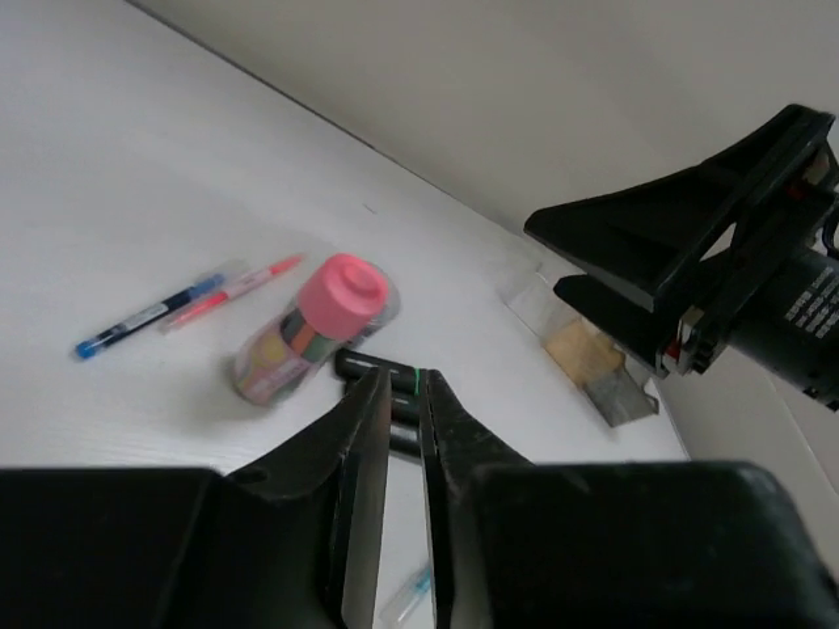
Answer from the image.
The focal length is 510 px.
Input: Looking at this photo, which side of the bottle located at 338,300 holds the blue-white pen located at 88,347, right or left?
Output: left
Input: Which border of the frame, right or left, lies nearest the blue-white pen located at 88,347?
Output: left
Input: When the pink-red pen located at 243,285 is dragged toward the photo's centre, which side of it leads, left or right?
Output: right
